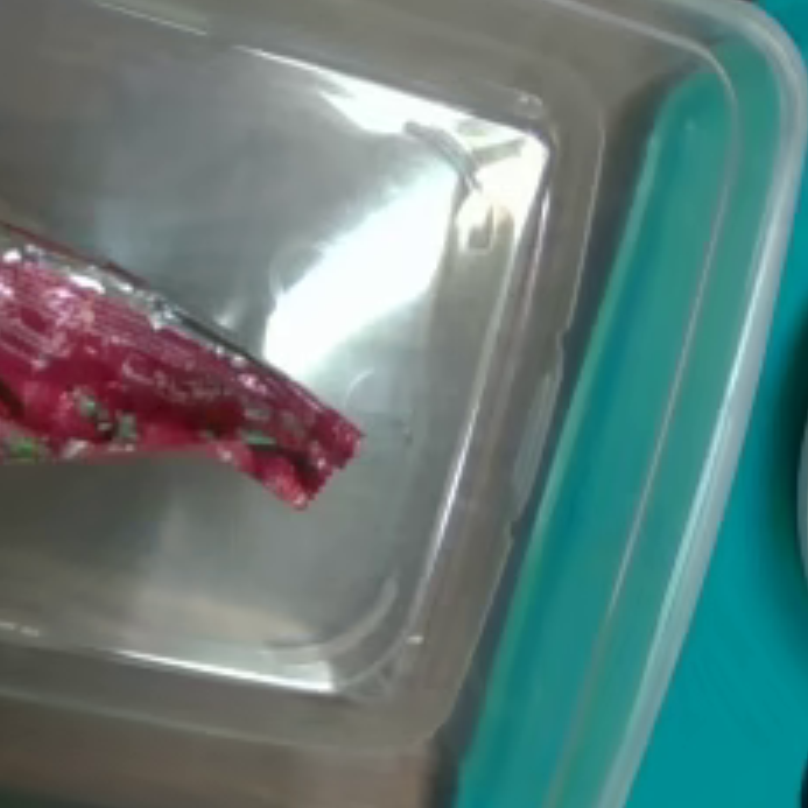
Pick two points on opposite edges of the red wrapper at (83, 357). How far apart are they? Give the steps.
True size ≈ 5.0 cm
Opposite edges: (16, 460), (133, 281)
Apparent size = √((133 - 16)² + (460 - 281)²) = 214 px
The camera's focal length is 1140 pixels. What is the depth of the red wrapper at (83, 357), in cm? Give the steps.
Distance from the camera = focal length × true size / apparent size = 1140 × 5.0 / 214 = 26.6 cm
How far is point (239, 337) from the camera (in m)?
0.297
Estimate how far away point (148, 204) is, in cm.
29.0
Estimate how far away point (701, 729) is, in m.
0.323
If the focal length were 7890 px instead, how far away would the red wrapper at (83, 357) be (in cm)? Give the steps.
Distance from the camera = focal length × true size / apparent size = 7890 × 5.0 / 214 = 184.3 cm
